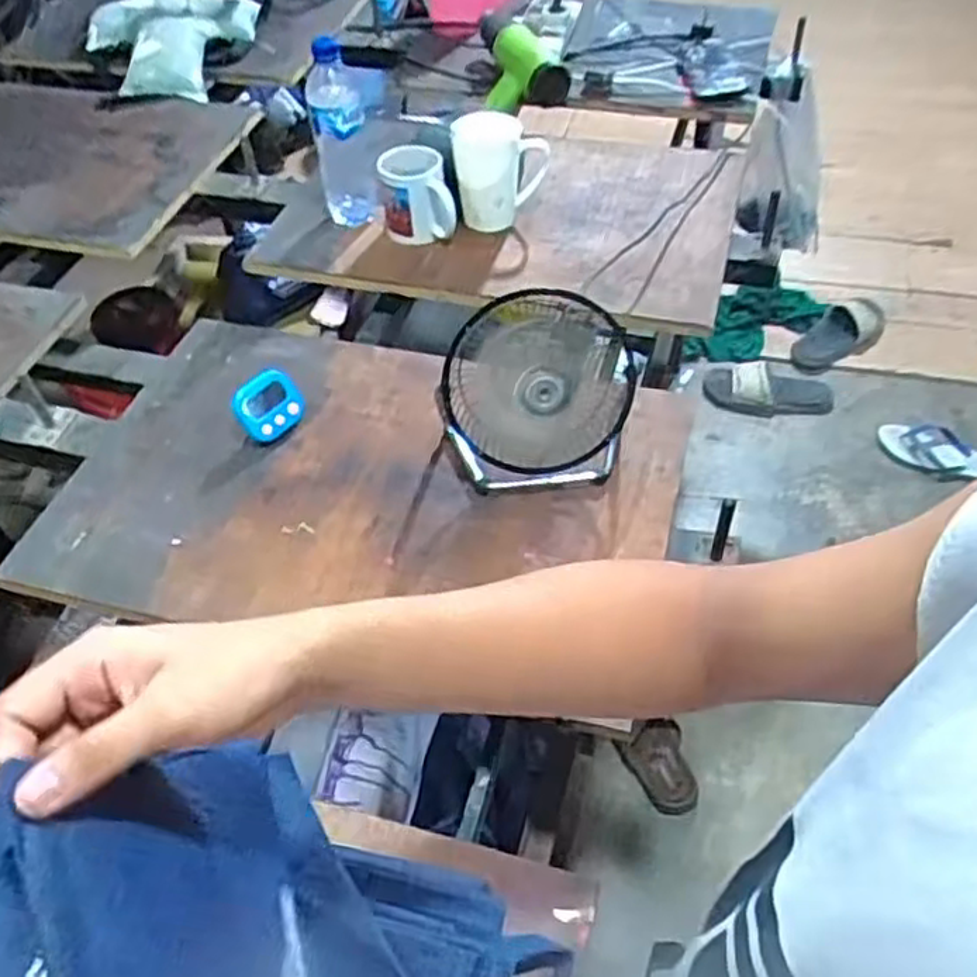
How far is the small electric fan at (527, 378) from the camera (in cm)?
82.2
